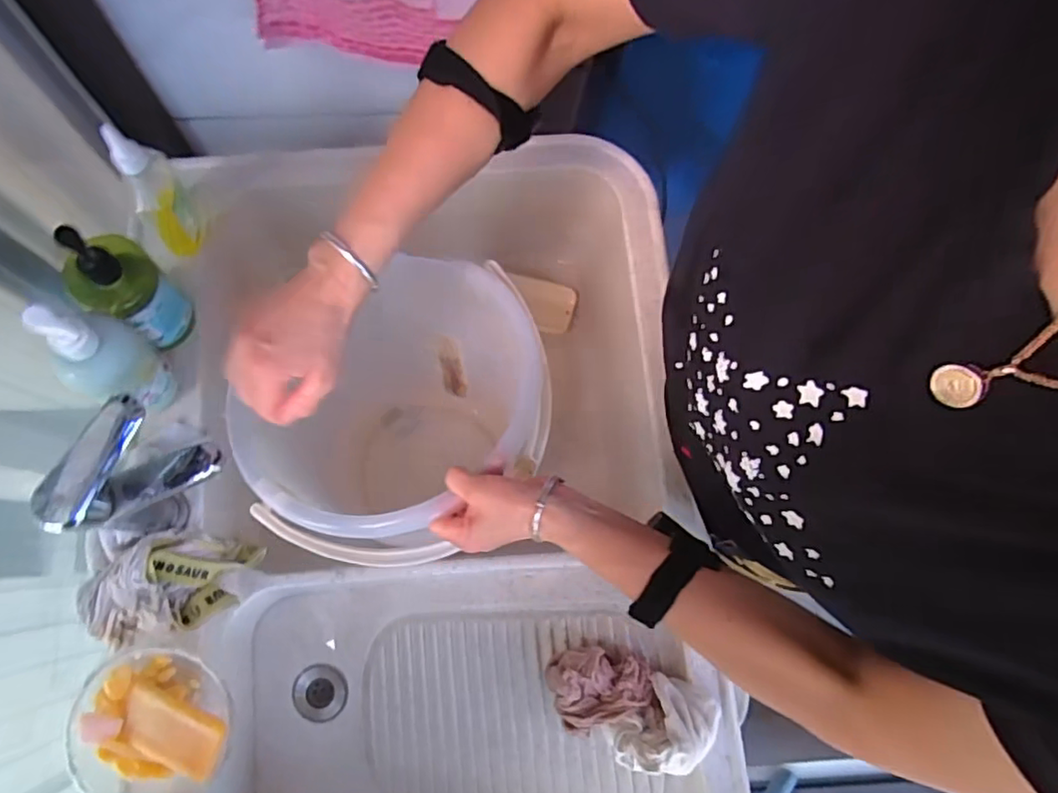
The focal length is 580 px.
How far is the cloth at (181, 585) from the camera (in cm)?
58.8
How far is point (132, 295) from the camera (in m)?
0.509
